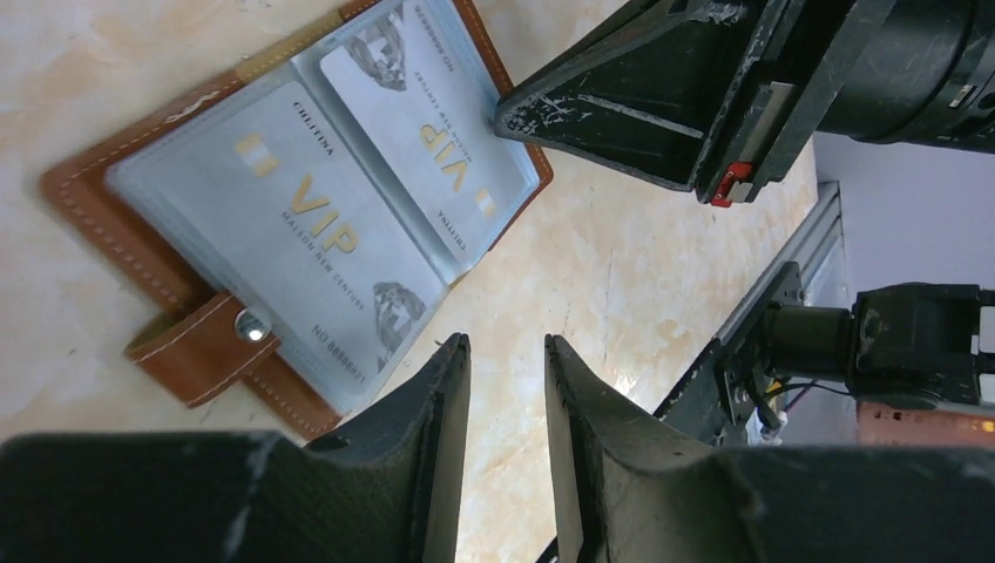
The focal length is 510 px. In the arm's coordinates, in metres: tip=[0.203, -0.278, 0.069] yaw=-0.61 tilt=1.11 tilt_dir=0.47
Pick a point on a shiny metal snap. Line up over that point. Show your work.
Shiny metal snap: at (254, 327)
Where the gripper would land: (415, 338)
Error right in the image ~ -0.056 m
Error up in the image ~ 0.006 m
Image right, in the arm's axes = (cos(yaw), sin(yaw)) = (cos(-0.61), sin(-0.61)) = (0.820, -0.573)
Image up, in the arm's axes = (-sin(yaw), cos(yaw)) = (0.573, 0.820)
Move = error right * image right + error up * image up = -0.056 * (0.820, -0.573) + 0.006 * (0.573, 0.820) = (-0.042, 0.037) m
Goal = tip + move = (0.203, -0.278) + (-0.042, 0.037) = (0.161, -0.241) m
Distance to move = sqrt((-0.042)**2 + 0.037**2) = 0.056 m
Lined up already (within 0.02 m)? 0.056 >= 0.02, so no
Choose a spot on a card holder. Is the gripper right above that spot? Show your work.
Card holder: at (191, 351)
Where the gripper would land: (415, 338)
Error right in the image ~ -0.071 m
Error up in the image ~ 0.000 m
Image right, in the arm's axes = (cos(yaw), sin(yaw)) = (cos(-0.61), sin(-0.61)) = (0.820, -0.573)
Image up, in the arm's axes = (-sin(yaw), cos(yaw)) = (0.573, 0.820)
Move = error right * image right + error up * image up = -0.071 * (0.820, -0.573) + 0.000 * (0.573, 0.820) = (-0.058, 0.041) m
Goal = tip + move = (0.203, -0.278) + (-0.058, 0.041) = (0.145, -0.237) m
Distance to move = sqrt((-0.058)**2 + 0.041**2) = 0.071 m
Lined up (within 0.02 m)? 0.071 >= 0.02, so no
